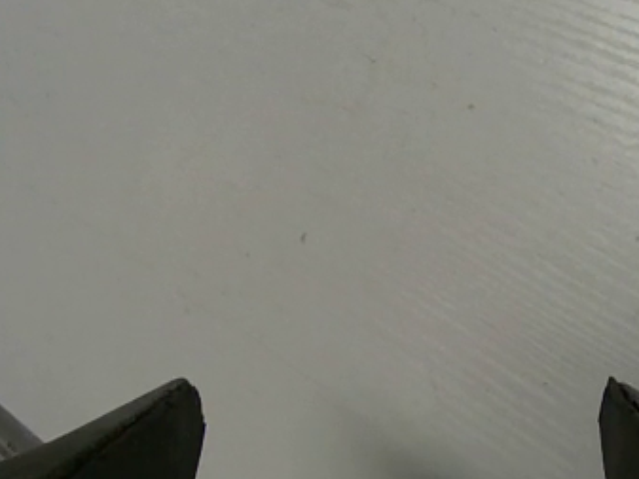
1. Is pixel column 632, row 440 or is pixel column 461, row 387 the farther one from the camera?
pixel column 461, row 387
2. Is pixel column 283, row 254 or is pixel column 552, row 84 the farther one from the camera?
pixel column 283, row 254
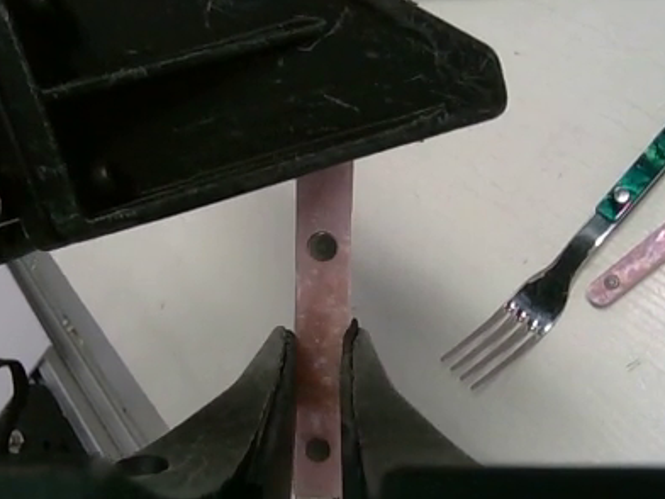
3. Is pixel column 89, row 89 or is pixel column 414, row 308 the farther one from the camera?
pixel column 414, row 308
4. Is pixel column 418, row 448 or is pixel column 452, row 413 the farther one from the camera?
pixel column 452, row 413
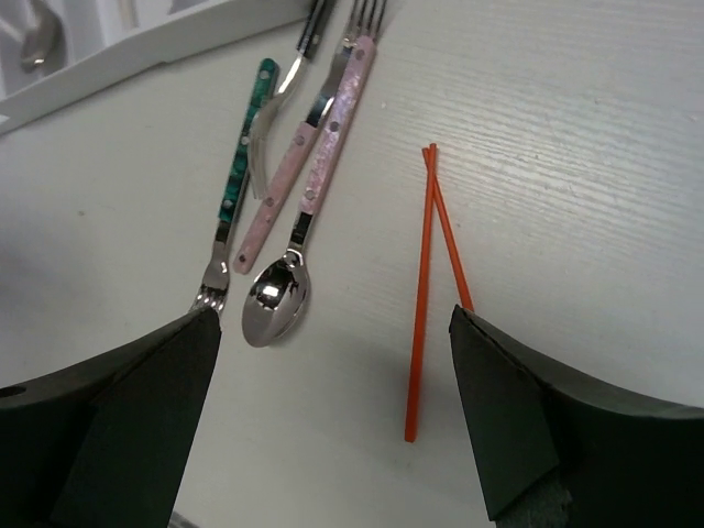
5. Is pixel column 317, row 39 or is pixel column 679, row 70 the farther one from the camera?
pixel column 317, row 39
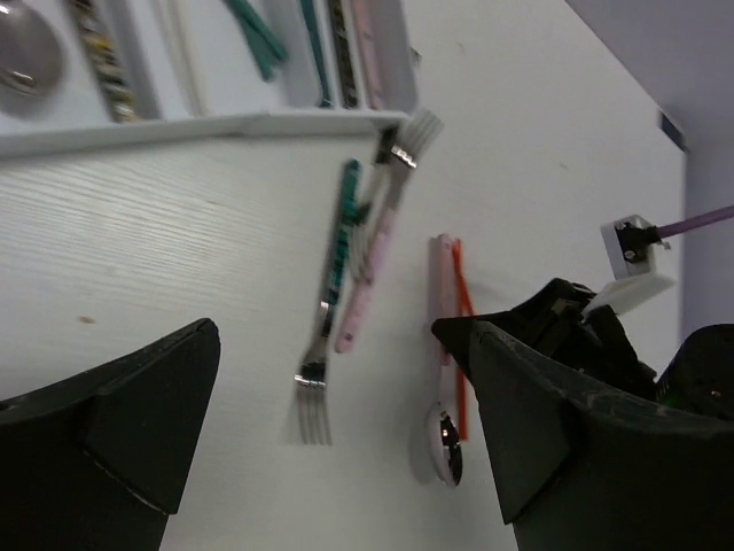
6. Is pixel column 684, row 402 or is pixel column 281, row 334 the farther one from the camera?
pixel column 281, row 334
